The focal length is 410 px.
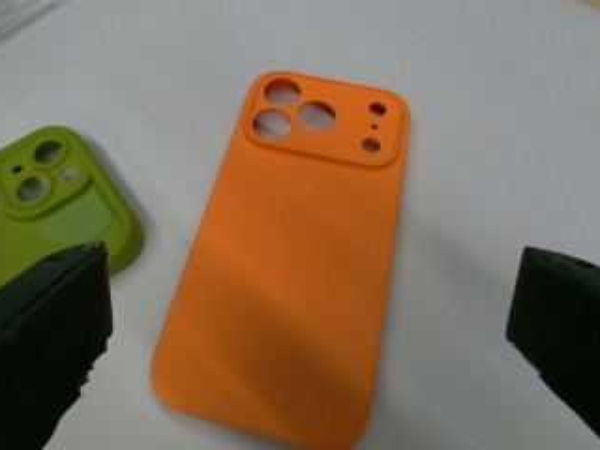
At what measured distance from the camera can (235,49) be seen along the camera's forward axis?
21.3 centimetres

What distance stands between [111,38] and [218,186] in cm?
12.1

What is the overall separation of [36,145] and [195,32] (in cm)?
10.4

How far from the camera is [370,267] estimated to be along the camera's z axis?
153 mm

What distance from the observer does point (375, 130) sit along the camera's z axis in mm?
177

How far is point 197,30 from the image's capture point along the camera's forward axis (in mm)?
218

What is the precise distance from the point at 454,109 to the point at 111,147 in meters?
0.16

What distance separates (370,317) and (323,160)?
0.218 feet

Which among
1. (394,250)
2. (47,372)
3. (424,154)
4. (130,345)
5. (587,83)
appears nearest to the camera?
(47,372)

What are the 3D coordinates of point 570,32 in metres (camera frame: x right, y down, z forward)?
(0.142, -0.101, 0.225)

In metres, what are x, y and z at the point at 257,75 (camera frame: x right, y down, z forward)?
(-0.022, -0.076, 0.205)

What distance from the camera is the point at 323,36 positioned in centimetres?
21.9

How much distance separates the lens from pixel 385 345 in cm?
15.2

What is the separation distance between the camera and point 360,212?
0.16 meters

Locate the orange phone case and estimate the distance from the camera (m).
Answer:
(284, 272), 0.150 m

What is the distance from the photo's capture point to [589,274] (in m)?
0.08

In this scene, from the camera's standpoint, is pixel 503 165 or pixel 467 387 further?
pixel 503 165
